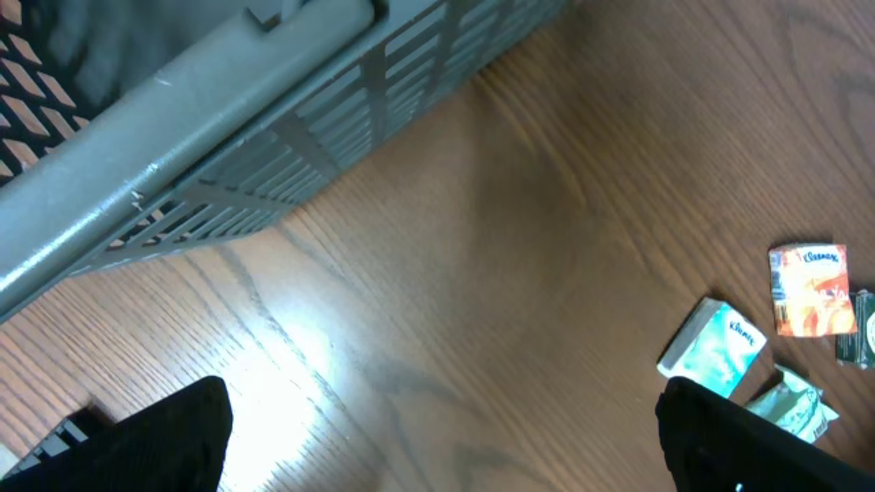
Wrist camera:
Along whichever side is longest, how long is the snack bag at pixel (810, 265)? -> Approx. 7.3 centimeters
What's the depth of the snack bag at pixel (810, 265) in this frame? -> Approx. 35.4 centimeters
Measure how far the teal tissue pack at pixel (715, 347) and the snack bag at pixel (810, 265) are from each other. -> Approx. 10.5 centimeters
Report the depth value at the teal tissue pack. -> Approx. 34.4 centimeters
